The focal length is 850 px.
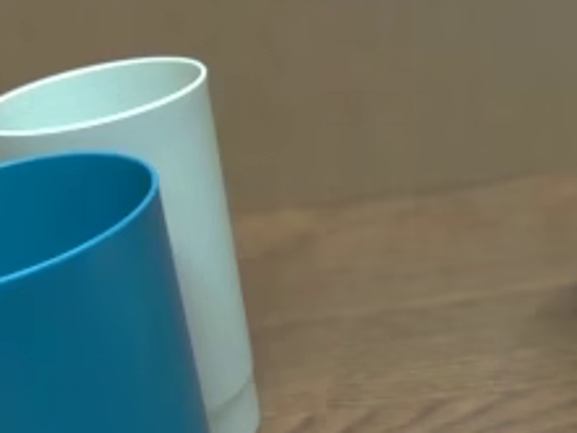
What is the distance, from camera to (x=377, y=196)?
24.48 inches

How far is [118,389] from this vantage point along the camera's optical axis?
0.22 metres

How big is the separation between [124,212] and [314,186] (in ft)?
1.22

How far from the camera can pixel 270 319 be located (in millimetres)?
489

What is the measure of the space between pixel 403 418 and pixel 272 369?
0.279ft

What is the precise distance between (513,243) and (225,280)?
0.23 m

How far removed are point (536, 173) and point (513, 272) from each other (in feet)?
0.48

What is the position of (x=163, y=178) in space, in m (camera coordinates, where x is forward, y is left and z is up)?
(0.312, 0.045, 0.013)

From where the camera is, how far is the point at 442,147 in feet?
1.99

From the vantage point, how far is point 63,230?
0.28 meters

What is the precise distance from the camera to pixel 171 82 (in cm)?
35.8

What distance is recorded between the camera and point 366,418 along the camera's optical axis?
38.7cm

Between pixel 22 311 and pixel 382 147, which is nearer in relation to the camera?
pixel 22 311

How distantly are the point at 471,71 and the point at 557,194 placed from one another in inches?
4.00

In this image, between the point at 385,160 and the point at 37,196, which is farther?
the point at 385,160

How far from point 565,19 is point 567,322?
232 mm

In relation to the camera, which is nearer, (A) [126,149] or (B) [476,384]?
(A) [126,149]

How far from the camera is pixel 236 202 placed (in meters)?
0.64

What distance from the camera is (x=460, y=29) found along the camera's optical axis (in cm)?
57.4

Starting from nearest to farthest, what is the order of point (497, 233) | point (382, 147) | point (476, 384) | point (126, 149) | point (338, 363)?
point (126, 149), point (476, 384), point (338, 363), point (497, 233), point (382, 147)

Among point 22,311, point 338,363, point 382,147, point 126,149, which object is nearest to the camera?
point 22,311

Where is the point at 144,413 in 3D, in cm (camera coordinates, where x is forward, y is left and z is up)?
(22.6, 3.8, -5.3)

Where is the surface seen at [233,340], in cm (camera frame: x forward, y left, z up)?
(36.5, 2.3, -5.4)
